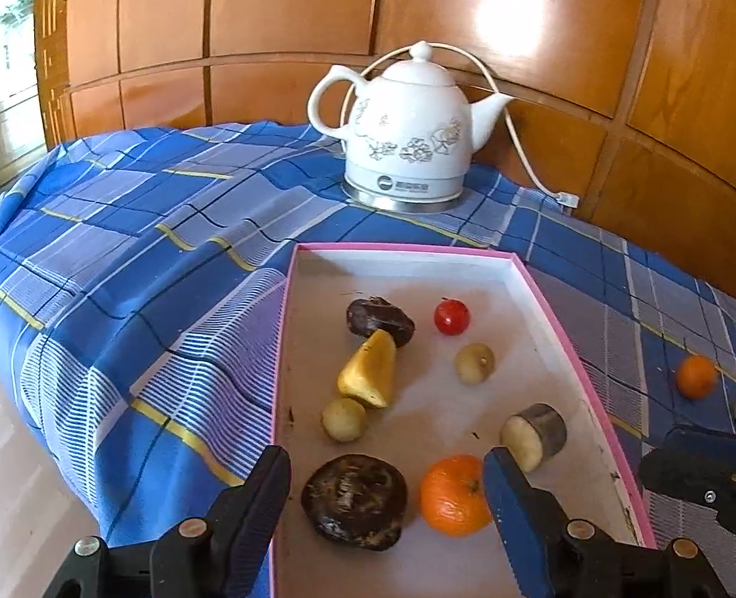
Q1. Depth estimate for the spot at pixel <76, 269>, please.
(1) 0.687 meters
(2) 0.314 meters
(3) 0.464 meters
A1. 2

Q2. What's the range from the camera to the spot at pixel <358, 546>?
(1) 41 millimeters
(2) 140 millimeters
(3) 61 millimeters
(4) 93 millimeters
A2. 2

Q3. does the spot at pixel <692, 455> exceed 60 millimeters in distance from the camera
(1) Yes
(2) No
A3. 1

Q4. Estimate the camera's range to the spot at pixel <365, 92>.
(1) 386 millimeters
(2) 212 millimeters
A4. 1

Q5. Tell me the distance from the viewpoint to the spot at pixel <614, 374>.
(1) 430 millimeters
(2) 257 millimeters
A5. 2

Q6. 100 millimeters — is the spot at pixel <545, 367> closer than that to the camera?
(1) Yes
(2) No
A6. 2

